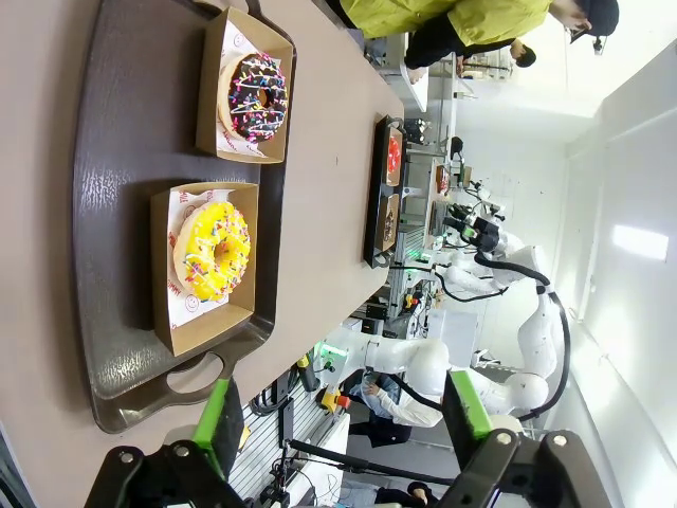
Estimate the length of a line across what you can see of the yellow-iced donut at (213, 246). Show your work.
Actual size ≈ 8.8 cm
Edge pixels: (212, 203), (212, 300)
Apparent size = 300 - 203 = 97 px
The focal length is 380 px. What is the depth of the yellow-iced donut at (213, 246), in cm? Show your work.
Depth = focal length × actual size / apparent size = 380 × 8.8 / 97 = 34.5 cm
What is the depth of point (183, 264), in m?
0.310
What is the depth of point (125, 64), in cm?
23.8
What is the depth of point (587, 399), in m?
3.170
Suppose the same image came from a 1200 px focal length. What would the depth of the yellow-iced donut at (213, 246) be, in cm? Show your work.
Depth = focal length × actual size / apparent size = 1200 × 8.8 / 97 = 108.9 cm
